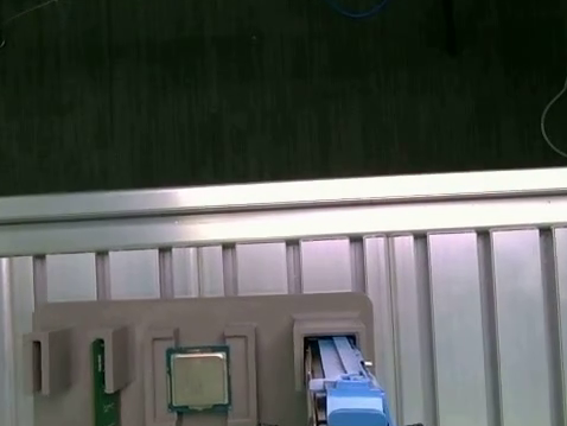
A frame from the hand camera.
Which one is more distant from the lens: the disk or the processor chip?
The processor chip
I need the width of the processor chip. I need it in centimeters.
Approximately 3.5 cm
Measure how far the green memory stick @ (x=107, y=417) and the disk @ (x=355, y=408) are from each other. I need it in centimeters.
Approximately 19.0 cm
